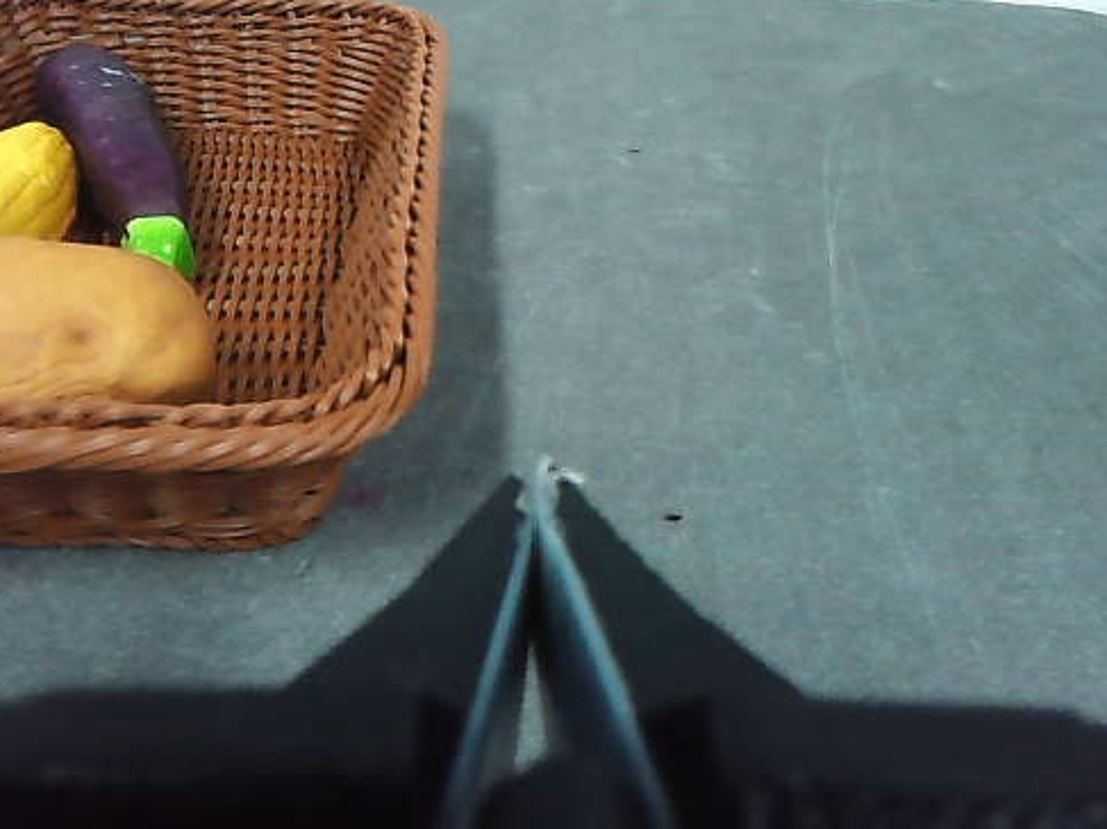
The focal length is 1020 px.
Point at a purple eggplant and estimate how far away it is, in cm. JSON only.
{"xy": [92, 96], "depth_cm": 37.4}
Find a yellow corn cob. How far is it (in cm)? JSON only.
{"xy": [7, 182], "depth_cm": 32.2}
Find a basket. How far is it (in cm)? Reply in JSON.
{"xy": [298, 107], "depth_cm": 44.9}
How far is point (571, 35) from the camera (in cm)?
61.8
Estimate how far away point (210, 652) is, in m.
0.248
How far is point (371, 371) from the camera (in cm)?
23.5
